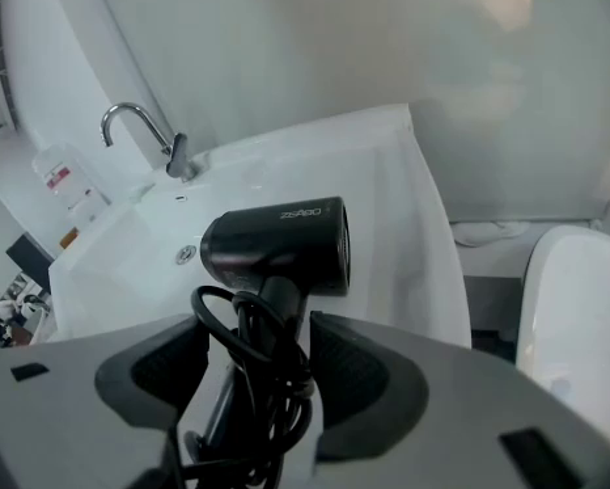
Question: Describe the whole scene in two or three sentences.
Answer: A gripper with dark pads is at a black hair dryer whose cord is bundled around its handle. Behind it is a white sink with a curved chrome faucet, set against a pale wall. A bottle with a red and white label stands at the left, and part of another white, rounded fixture shows at the right.

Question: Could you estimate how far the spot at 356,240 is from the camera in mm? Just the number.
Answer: 211

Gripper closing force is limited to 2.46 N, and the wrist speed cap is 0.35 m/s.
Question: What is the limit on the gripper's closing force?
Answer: The gripper's closing force is limited to 2.46 N.

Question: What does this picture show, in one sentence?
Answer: It shows a gripper's two jaws around the handle of a dark hair dryer, over a white sink with a metal faucet.

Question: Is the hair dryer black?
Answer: Yes, the hair dryer is black.

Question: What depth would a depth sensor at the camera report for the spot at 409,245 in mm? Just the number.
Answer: 170

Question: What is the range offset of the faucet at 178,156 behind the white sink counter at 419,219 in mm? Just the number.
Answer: 172

